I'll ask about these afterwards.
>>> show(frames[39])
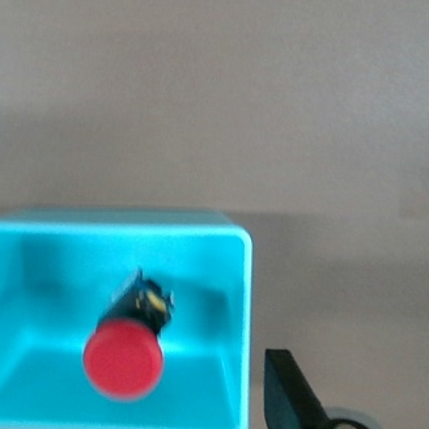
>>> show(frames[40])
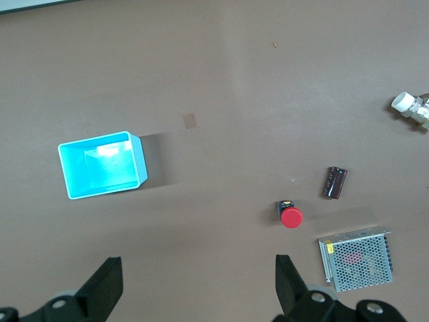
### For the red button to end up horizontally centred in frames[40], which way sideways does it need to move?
Left.

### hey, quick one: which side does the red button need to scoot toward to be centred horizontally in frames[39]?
Right.

